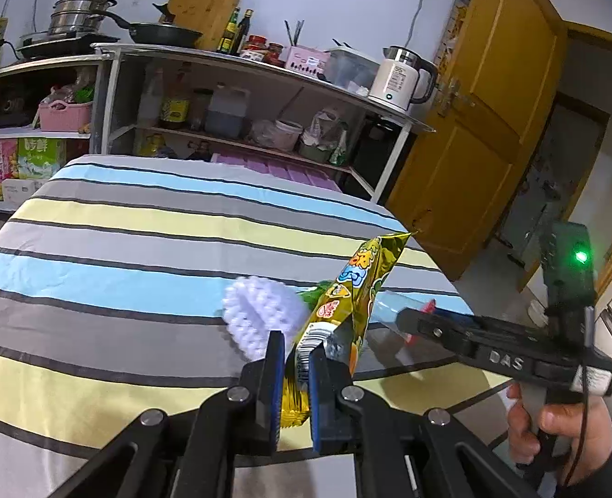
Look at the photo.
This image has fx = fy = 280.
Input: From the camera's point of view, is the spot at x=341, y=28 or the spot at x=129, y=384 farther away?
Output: the spot at x=341, y=28
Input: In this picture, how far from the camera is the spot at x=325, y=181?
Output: 47.5 inches
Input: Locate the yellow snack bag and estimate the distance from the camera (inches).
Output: x=357, y=290, 5.1 inches
